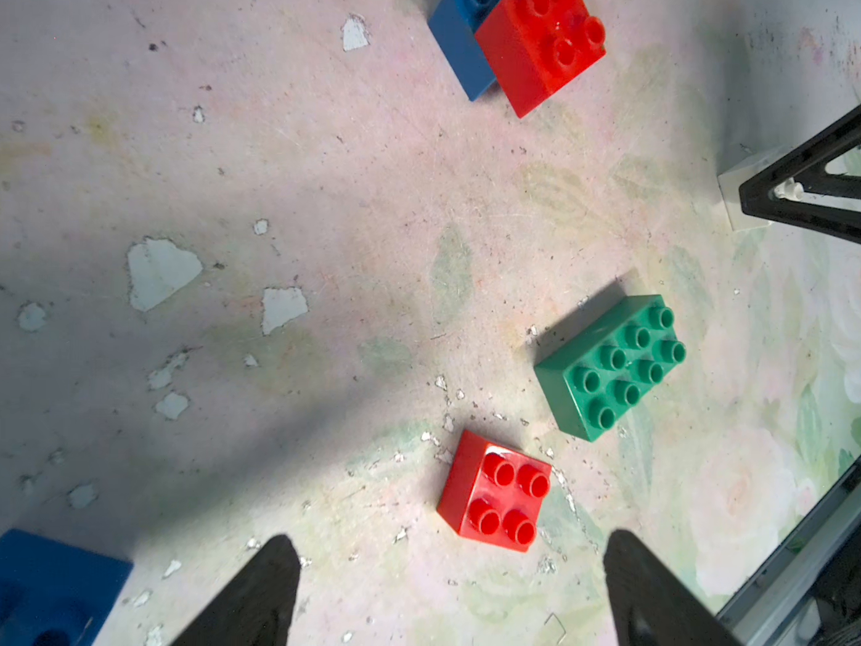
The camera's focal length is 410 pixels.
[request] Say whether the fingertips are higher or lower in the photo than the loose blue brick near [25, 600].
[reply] Higher.
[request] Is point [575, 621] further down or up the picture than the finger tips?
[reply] Down.
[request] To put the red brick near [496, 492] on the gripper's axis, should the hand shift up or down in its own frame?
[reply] Down.
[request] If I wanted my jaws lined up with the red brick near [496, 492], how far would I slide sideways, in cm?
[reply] Right: 1.6 centimeters.
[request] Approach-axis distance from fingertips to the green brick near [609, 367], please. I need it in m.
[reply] 0.072 meters.
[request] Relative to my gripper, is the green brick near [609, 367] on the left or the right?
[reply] Right.
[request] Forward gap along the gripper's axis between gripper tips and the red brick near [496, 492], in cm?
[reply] 4.0 centimeters.
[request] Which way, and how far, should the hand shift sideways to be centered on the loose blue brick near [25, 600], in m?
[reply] Left: 0.097 meters.
